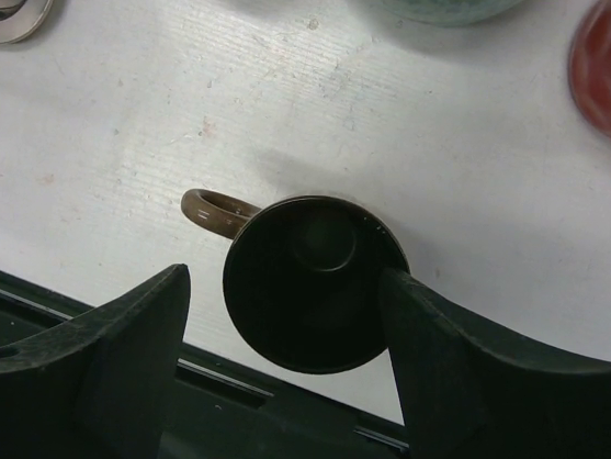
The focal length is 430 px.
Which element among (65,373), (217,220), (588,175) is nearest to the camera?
(65,373)

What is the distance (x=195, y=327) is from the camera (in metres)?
0.26

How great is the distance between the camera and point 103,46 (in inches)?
8.95

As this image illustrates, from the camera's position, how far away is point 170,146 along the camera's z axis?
0.771 feet

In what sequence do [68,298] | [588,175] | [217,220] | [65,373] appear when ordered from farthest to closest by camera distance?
[68,298]
[588,175]
[217,220]
[65,373]

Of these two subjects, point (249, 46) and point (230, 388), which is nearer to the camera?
point (249, 46)

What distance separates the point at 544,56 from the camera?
208 mm

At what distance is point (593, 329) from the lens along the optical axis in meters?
0.23

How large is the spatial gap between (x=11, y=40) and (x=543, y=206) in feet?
0.97

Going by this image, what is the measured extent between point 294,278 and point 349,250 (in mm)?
34

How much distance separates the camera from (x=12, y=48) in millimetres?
232

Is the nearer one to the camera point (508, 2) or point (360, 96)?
point (508, 2)

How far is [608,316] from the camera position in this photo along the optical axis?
9.09 inches

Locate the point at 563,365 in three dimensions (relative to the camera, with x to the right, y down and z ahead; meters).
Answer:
(0.038, 0.020, 0.065)

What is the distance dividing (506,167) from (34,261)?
0.904 ft

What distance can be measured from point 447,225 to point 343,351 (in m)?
0.10

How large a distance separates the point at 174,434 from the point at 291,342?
155mm

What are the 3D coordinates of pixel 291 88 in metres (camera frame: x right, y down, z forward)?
(-0.007, -0.073, 0.223)

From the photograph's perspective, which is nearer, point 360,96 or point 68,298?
point 360,96

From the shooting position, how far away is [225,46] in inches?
8.72

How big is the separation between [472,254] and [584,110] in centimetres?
8.6

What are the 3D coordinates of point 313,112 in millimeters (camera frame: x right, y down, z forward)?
(4, -61, 224)

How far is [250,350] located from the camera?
0.838ft
